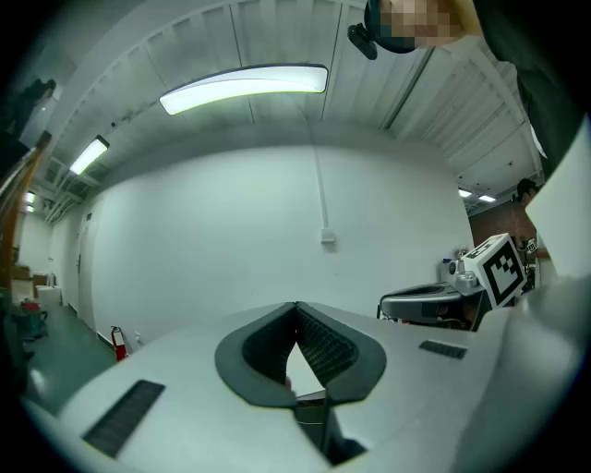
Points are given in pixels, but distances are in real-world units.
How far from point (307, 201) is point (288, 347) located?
100.4cm

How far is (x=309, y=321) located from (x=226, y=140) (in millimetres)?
1650

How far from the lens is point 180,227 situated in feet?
3.171

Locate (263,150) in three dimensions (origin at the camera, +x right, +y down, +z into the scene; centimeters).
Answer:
(-29.4, -76.3, 115.1)

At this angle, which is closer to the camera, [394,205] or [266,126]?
[394,205]

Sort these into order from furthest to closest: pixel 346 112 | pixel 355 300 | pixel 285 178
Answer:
pixel 346 112
pixel 285 178
pixel 355 300

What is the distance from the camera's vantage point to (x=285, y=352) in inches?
3.38

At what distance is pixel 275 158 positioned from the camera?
44.43 inches

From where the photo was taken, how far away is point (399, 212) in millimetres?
1039

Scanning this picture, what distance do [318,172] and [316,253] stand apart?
0.670m

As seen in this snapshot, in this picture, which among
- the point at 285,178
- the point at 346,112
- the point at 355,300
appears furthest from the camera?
the point at 346,112

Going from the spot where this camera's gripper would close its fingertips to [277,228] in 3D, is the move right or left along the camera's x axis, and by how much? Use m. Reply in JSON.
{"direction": "left", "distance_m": 0.138}

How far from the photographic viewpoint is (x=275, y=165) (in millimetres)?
1109

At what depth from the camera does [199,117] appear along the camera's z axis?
1057mm

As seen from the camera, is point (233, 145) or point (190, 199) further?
point (233, 145)

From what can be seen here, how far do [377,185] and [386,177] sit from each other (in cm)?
16.1

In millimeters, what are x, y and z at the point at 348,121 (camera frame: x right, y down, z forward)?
(609, -1293, 1301)

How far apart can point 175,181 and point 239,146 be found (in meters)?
0.720

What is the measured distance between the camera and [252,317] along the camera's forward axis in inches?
3.15

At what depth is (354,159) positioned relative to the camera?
1156 mm

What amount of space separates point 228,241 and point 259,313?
3.215 ft

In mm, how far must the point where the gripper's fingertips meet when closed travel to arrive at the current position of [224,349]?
75

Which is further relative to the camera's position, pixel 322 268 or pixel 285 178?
pixel 285 178

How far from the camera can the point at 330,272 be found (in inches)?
36.10

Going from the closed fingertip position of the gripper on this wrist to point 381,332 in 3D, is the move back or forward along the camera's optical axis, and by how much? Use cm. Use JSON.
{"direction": "back", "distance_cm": 5.2}

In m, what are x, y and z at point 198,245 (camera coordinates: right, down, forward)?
(-0.746, 0.092, 0.938)

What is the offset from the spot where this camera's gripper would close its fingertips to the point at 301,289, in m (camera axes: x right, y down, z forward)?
(0.030, 0.320, 0.775)
